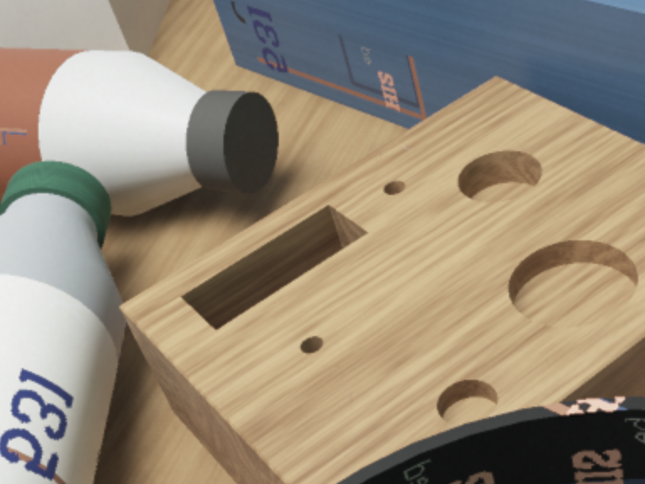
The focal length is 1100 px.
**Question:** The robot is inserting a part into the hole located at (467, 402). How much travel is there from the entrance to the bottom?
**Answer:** ~0.5 centimeters

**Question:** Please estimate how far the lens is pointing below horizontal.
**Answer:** ~37°

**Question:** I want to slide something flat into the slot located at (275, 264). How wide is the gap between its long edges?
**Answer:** ~1.7 centimeters

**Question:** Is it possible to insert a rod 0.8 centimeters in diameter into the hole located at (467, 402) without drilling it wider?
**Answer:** yes

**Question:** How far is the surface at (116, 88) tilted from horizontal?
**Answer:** ~27°

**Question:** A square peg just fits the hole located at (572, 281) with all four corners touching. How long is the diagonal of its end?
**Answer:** ~2.7 centimeters

